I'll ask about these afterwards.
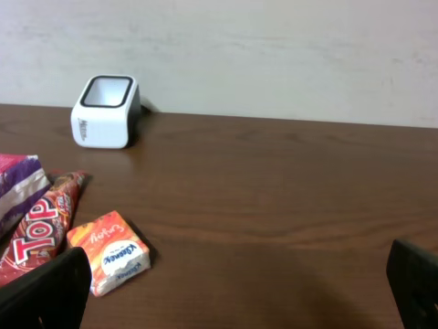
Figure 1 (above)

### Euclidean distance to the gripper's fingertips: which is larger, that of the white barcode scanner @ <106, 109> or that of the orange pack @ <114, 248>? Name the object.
the white barcode scanner

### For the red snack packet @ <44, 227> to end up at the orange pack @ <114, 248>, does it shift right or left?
right

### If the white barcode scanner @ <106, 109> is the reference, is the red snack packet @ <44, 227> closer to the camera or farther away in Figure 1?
closer

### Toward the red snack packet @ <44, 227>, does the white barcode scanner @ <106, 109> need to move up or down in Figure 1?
down

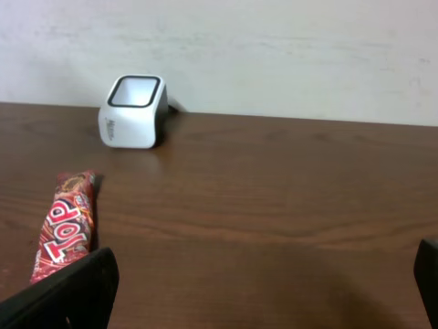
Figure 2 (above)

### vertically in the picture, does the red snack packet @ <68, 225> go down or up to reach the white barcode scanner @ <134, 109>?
up

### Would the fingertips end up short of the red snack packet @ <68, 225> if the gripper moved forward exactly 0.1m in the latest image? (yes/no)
yes

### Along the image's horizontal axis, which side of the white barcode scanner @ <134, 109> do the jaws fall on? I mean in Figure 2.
right

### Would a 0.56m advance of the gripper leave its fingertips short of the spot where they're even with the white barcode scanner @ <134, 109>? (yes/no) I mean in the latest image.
no

